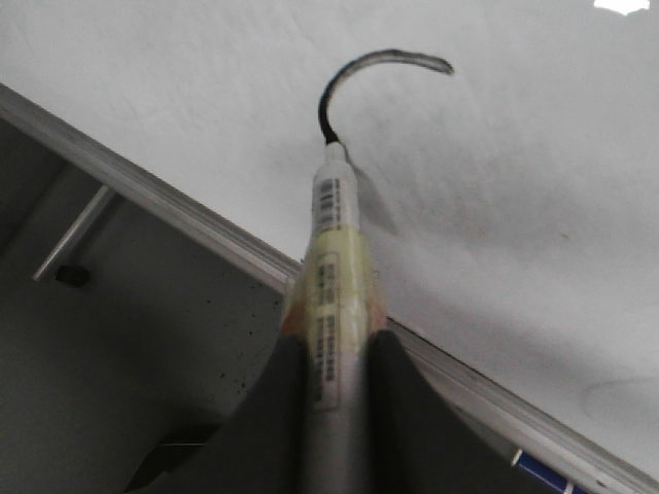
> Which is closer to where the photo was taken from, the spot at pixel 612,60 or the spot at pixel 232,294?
The spot at pixel 612,60
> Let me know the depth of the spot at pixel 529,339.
17.2 cm
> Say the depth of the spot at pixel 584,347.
16.4 cm
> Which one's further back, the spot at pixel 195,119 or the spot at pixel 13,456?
The spot at pixel 13,456
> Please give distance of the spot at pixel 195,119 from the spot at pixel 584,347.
16.4 cm
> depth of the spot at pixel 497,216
15.7 cm
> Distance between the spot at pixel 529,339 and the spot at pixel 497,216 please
4.7 cm
